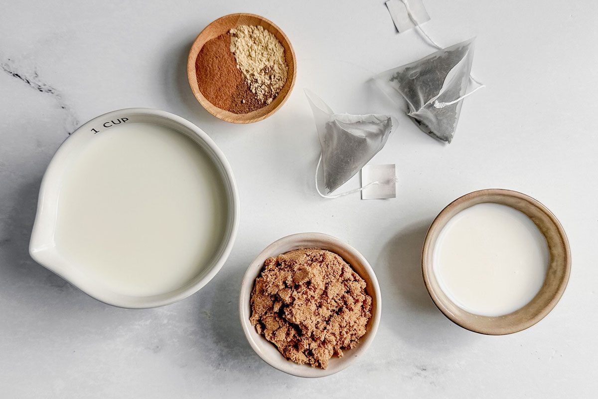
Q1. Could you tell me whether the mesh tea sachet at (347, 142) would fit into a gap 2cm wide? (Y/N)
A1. N.

